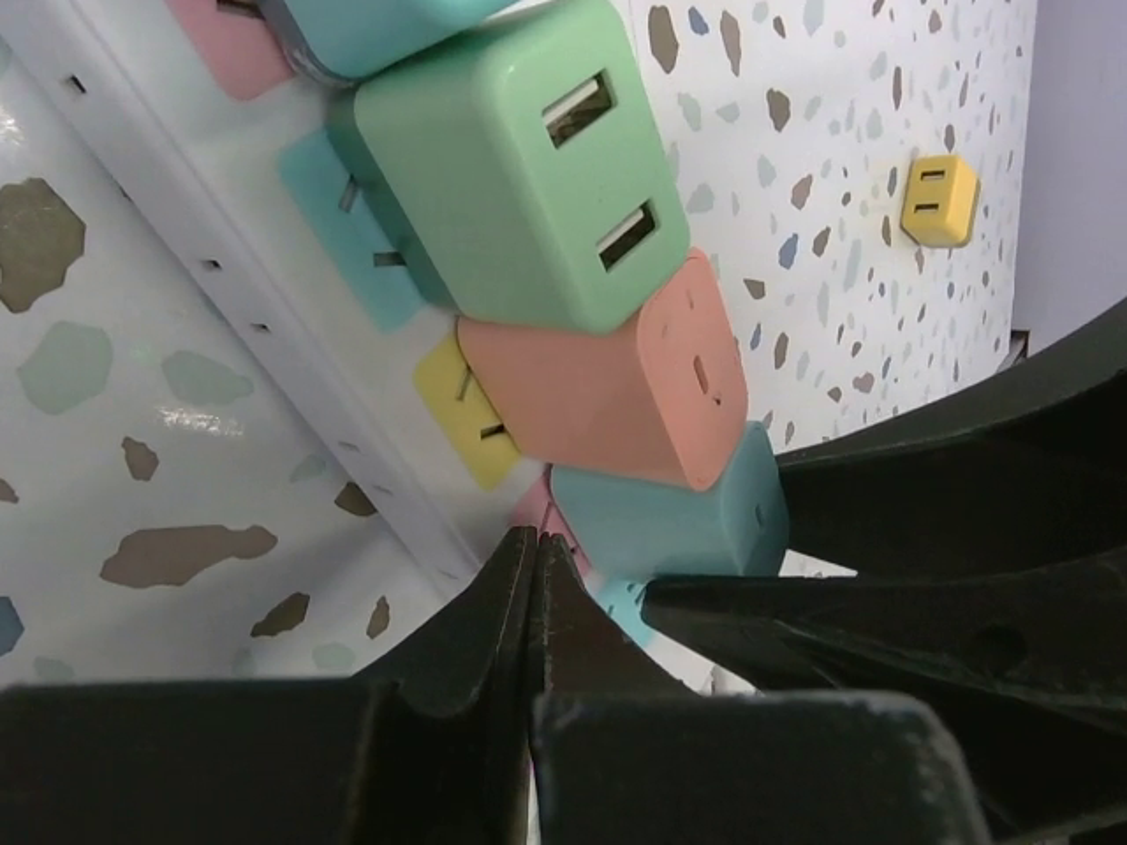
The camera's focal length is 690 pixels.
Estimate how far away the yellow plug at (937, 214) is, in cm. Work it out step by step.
Real span ≈ 5.1 cm
Edge pixels: (933, 247), (946, 155)
Span in the image = √((946 − 933)² + (247 − 155)²) = 93 px
Depth = focal length × real span / span in the image = 690 × 5.1 / 93 = 37.8 cm
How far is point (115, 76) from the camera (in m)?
0.088
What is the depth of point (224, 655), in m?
0.141
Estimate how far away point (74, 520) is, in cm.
11.8
